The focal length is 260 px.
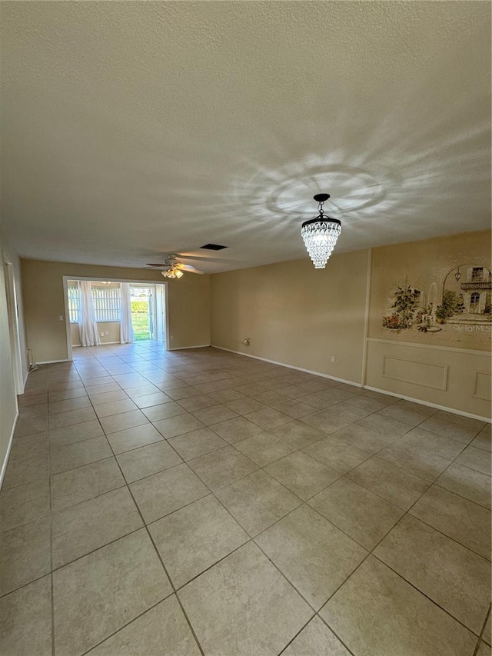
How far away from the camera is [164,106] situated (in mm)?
1237

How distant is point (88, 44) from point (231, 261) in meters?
5.01

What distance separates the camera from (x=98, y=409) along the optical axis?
3.66 meters

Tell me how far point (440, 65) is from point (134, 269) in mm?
7190

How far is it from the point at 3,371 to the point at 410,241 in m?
5.36

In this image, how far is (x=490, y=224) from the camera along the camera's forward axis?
10.0ft

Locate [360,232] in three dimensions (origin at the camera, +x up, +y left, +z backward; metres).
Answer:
(1.24, -1.49, -3.42)

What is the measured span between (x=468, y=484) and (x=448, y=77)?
9.29 feet

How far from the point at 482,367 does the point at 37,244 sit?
6697mm

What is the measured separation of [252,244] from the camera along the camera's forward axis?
165 inches

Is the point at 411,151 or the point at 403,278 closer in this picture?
the point at 411,151

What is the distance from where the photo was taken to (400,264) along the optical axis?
404 cm

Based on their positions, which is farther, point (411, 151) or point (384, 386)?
point (384, 386)

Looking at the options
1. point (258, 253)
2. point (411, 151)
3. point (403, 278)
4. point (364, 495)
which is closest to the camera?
point (411, 151)

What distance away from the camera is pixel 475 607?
1.36 meters

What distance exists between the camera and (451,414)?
359cm

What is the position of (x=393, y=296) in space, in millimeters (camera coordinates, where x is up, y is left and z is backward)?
(498, -2338, -4152)

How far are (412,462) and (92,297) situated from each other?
899 cm

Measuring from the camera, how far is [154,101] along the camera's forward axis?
3.95ft

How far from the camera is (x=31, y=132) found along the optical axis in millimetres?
1435

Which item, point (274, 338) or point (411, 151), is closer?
point (411, 151)

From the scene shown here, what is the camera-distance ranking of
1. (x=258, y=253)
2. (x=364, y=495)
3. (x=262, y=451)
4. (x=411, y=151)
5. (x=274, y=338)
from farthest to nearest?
(x=274, y=338)
(x=258, y=253)
(x=262, y=451)
(x=364, y=495)
(x=411, y=151)

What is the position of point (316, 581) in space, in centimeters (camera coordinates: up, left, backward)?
(-140, -39, -145)
